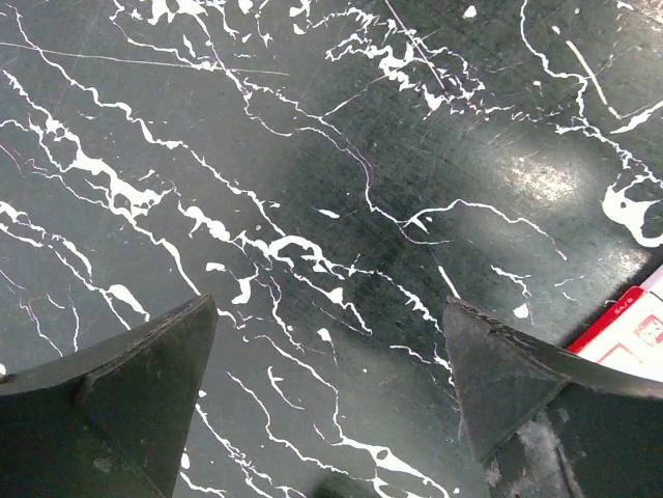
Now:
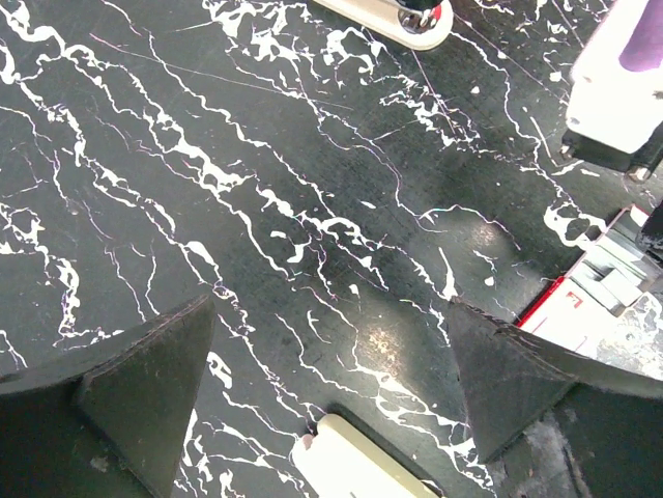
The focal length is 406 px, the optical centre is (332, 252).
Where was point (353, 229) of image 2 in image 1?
[313, 251]
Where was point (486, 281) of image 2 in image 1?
[516, 312]
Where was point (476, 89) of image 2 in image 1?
[470, 11]
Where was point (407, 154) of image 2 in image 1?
[375, 130]
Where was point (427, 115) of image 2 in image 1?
[398, 66]
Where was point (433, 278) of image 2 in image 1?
[435, 312]
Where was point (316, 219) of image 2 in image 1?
[261, 241]
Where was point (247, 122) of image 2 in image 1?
[153, 116]
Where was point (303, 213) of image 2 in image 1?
[242, 234]
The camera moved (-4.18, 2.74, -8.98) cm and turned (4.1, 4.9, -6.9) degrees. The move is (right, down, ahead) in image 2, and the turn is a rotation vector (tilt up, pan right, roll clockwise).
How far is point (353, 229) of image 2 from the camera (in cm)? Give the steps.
Same point in image 1: (313, 251)
Lens distortion: small
Without the rotation = (313, 251) rotated by (-4.1, -4.9, 6.9) degrees = (276, 276)
Disparity in x = 276 - 353 = -77 px
Pixels from centre = 276 - 332 = -56 px
Depth = (focal length × move right - pixels from centre × move ahead) / disparity = (406 × (-4.18) - (-56) × (-8.98)) / (-77) = (-1697.08 - 502.88) / (-77) = -2199.96 / (-77) = 28.6 cm
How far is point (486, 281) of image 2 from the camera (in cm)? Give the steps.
Same point in image 1: (516, 312)
Lens distortion: small
Without the rotation = (516, 312) rotated by (-4.1, -4.9, 6.9) degrees = (468, 359)
Disparity in y = 359 - 281 = 78 px
Pixels from centre = 359 - 252 = 107 px
Depth = (focal length × move down - pixels from centre × move ahead) / disparity = (406 × 2.74 - 107 × (-8.98)) / 78 = (1112.44 - (-960.86)) / 78 = 2073.3 / 78 = 26.6 cm
